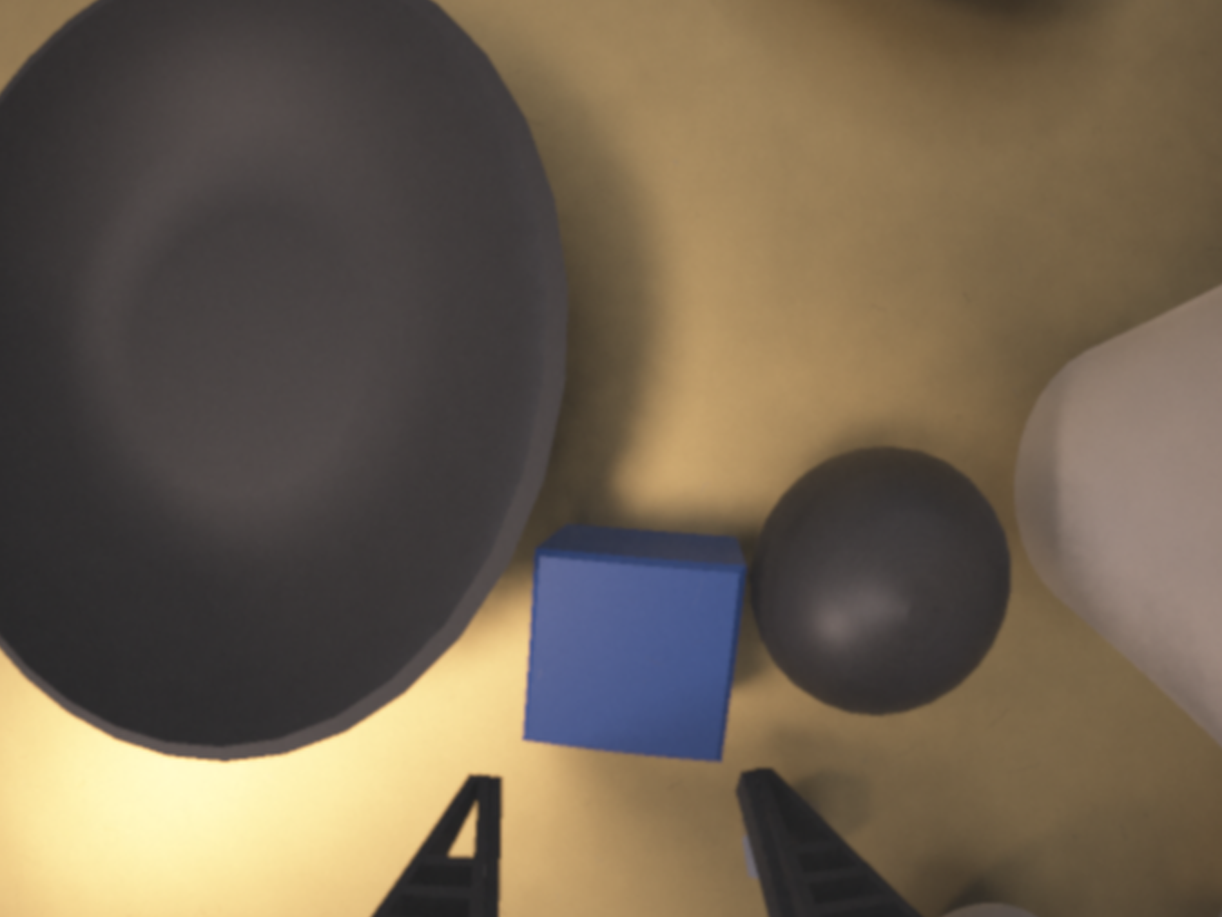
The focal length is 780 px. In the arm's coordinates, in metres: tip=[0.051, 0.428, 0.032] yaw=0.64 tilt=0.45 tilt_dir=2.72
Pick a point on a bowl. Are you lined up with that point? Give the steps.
Bowl: at (239, 351)
Spot straight below the gripper: (633, 736)
Gap right in the picture ≈ -0.085 m
Gap up in the picture ≈ 0.075 m
Picture right, in the arm's axes = (cos(yaw), sin(yaw)) = (cos(0.64), sin(0.64)) = (0.802, 0.597)
Picture up, in the arm's axes = (-sin(yaw), cos(yaw)) = (-0.597, 0.802)
Move = gap right * picture right + gap up * picture up = -0.085 * (0.802, 0.597) + 0.075 * (-0.597, 0.802) = (-0.113, 0.009) m
Goal = tip + move = (0.051, 0.428) + (-0.113, 0.009) = (-0.062, 0.437) m
Length of the move = sqrt((-0.113)^2 + 0.009^2) = 0.113 m
Lined up (within 0.02 m)? 0.113 >= 0.02, so no
